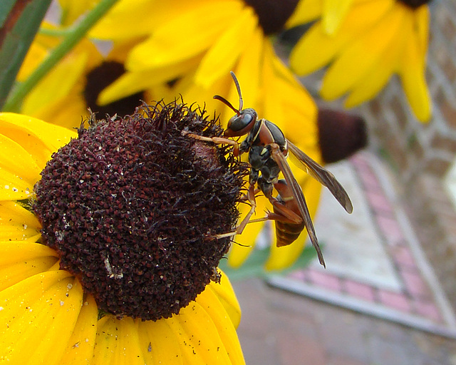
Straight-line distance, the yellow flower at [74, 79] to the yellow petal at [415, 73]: 10 centimeters.
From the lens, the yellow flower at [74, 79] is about 23 centimeters away.
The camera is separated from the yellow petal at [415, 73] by 25 centimeters.
